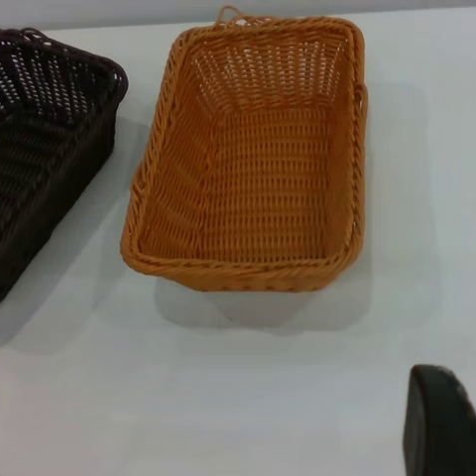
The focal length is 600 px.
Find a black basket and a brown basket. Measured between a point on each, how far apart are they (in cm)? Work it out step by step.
Black basket: at (24, 170), depth ≈ 63.4 cm
Brown basket: at (252, 160), depth ≈ 59.5 cm
Difference in the image plane ≈ 23.9 cm
Depth difference = 63.4 - 59.5 = 3.9 cm
Straight-line distance = sqrt(difference in the image plane^2 + depth difference^2) = sqrt(23.9^2 + 3.9^2) = 24.2 cm
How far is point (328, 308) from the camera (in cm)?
51.1
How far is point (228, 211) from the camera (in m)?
0.565
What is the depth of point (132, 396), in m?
0.493
